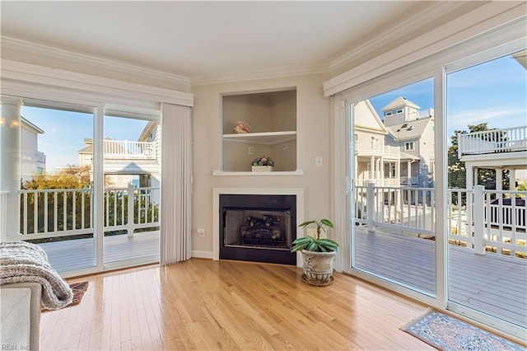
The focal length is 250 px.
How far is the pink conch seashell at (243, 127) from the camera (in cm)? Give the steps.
Edge pixels: (233, 129), (250, 129)
Real span ≈ 22.0 cm
Apparent span = 250 - 233 = 17 px
Distance from the camera = focal length · real span / apparent span = 250 · 22.0 / 17 = 323.5 cm
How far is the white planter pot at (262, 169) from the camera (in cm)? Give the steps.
Edge pixels: (251, 169), (273, 168)
Real span ≈ 27.6 cm
Apparent span = √((273 - 251)² + (169 - 168)²) = 22 px
Distance from the camera = focal length · real span / apparent span = 250 · 27.6 / 22 = 313.6 cm
